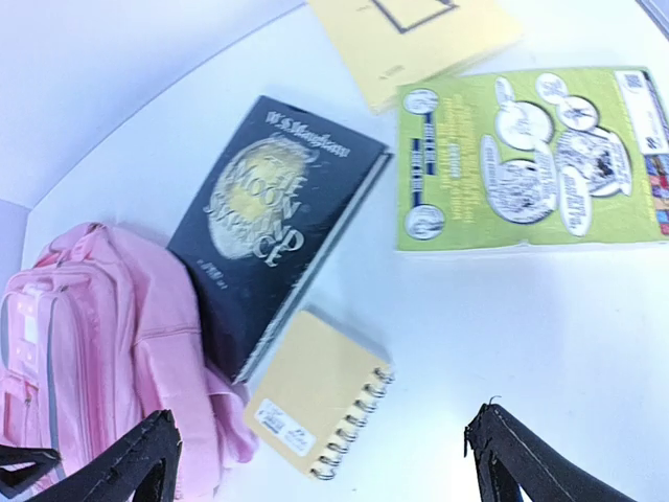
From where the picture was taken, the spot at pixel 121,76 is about 42cm away.
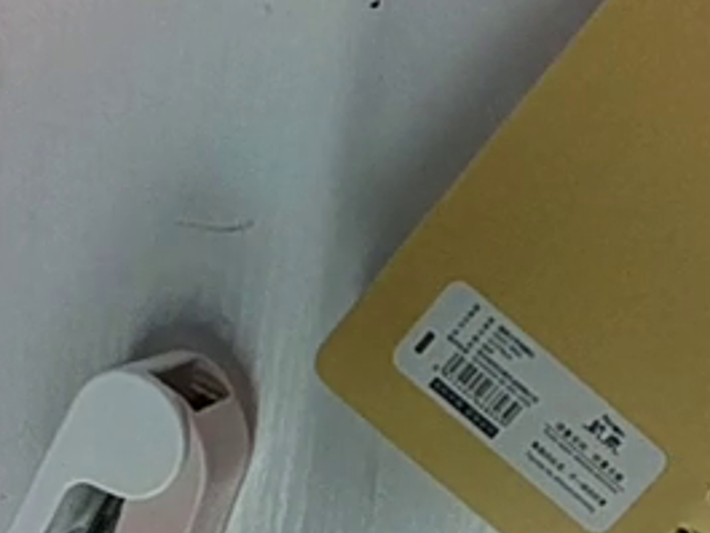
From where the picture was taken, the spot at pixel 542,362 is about 16cm away.
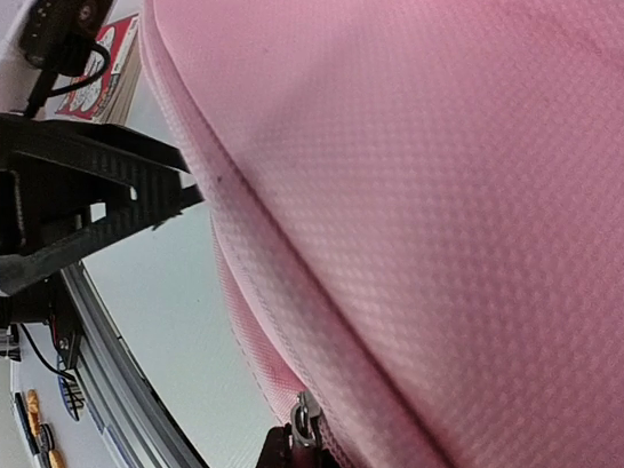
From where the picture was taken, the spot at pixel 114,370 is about 33cm away.
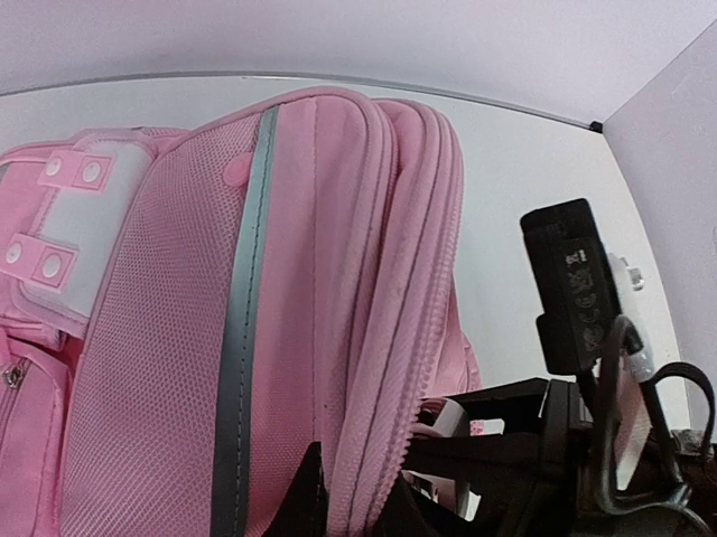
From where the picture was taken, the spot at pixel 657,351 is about 43cm away.
